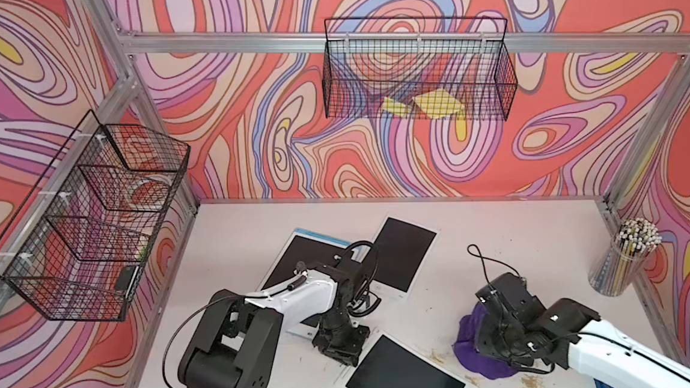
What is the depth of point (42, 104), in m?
0.725
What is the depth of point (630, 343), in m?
0.522
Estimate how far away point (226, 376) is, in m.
0.508
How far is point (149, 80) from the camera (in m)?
0.982
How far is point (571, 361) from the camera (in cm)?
56.3
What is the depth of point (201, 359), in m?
0.525
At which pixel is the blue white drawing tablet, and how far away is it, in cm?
(316, 249), 112.7 cm
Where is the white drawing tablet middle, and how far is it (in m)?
(400, 247), 1.134 m
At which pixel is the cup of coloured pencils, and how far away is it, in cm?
(615, 267), 97.0 cm
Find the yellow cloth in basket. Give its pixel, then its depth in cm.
(438, 104), 92.6 cm
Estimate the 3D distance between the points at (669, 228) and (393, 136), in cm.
69.0
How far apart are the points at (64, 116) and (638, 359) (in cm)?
96.4
